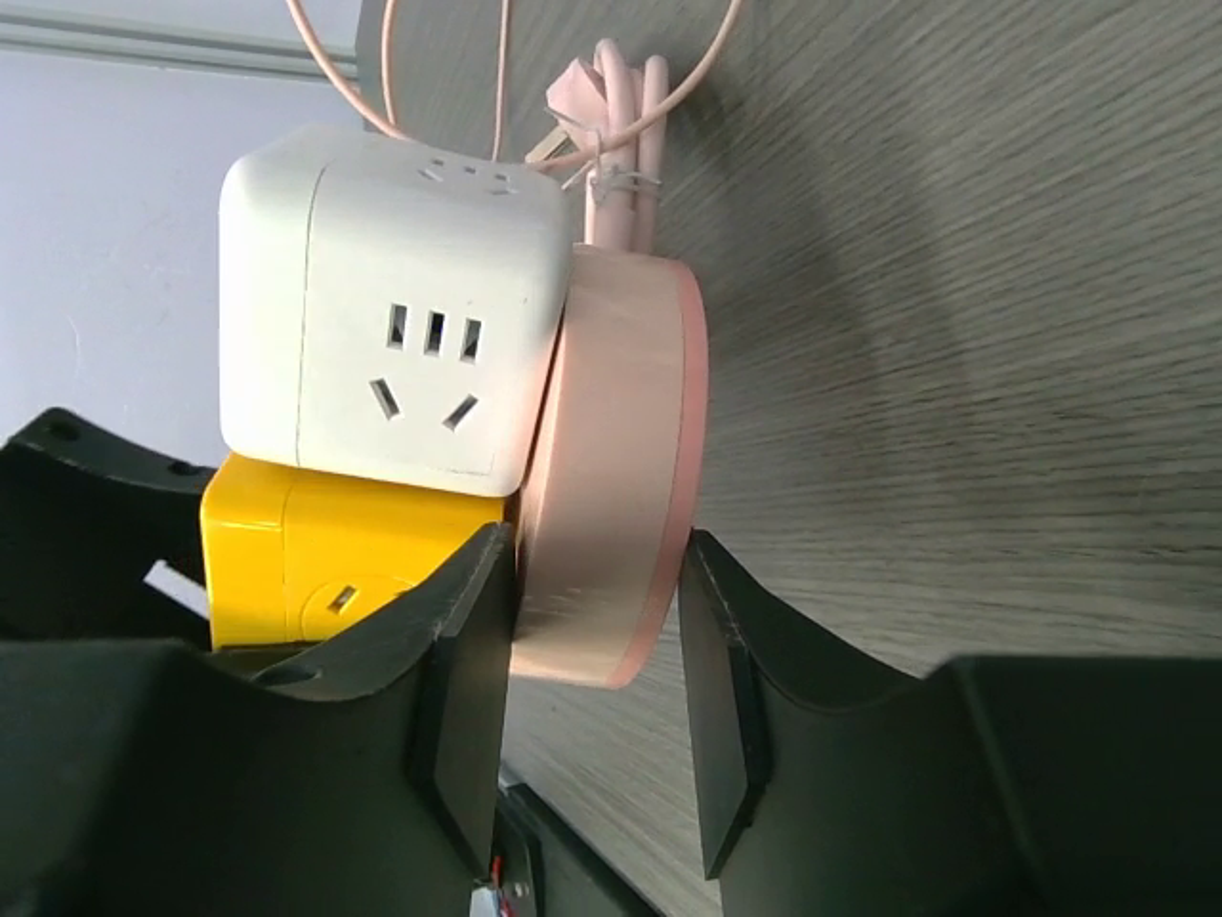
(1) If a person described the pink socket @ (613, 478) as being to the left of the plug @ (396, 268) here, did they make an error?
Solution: Yes.
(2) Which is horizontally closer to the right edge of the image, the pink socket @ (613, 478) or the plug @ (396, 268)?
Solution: The pink socket.
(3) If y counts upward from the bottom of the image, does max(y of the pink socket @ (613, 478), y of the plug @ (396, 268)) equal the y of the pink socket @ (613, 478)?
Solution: No.
